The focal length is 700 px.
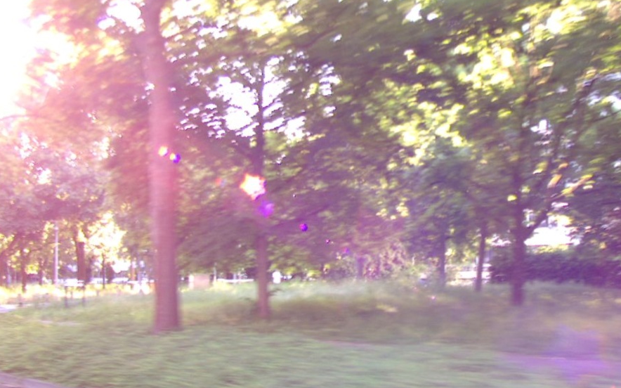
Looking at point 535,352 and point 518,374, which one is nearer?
point 518,374

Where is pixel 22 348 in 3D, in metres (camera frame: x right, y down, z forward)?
(-4.98, 2.63, 12.60)

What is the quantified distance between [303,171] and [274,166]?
194 cm

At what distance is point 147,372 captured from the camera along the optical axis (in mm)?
9027

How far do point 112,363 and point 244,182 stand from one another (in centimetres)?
885

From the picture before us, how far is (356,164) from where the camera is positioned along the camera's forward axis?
2167 cm

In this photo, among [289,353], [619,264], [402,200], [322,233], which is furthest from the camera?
[619,264]

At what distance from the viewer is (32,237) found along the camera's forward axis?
42.6m

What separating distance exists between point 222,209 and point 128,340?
29.7 feet

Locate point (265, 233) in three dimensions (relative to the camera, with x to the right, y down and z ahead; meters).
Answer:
(-1.10, 0.98, 18.12)

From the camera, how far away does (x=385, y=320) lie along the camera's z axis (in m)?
16.0

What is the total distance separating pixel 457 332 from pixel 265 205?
6760mm

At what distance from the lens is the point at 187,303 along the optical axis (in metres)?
24.9

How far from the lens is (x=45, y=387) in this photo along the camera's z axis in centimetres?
1040

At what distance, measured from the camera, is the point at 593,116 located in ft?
62.1

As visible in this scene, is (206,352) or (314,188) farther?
(314,188)

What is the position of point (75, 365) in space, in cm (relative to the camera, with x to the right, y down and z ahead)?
(-333, 240, 1025)

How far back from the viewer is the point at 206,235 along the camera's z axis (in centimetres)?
1857

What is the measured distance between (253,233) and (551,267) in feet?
77.0

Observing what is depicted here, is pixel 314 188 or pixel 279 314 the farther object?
pixel 279 314

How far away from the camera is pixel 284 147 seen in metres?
21.1

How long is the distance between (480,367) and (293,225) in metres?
12.1

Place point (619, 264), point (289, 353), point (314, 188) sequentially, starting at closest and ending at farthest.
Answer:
point (289, 353) → point (314, 188) → point (619, 264)
